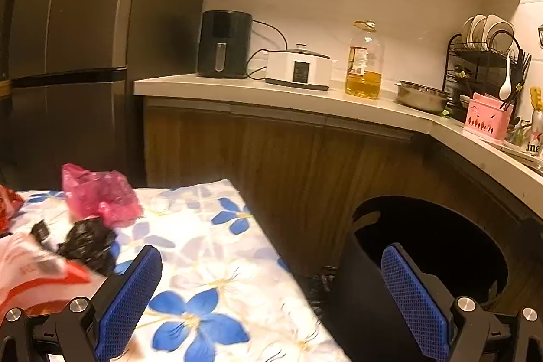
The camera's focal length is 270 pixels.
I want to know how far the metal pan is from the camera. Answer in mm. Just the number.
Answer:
998
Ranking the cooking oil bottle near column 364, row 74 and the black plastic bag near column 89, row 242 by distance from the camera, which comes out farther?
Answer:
cooking oil bottle
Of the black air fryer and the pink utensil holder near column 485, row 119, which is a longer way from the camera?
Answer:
black air fryer
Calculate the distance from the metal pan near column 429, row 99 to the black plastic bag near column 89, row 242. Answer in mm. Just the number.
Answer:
1239
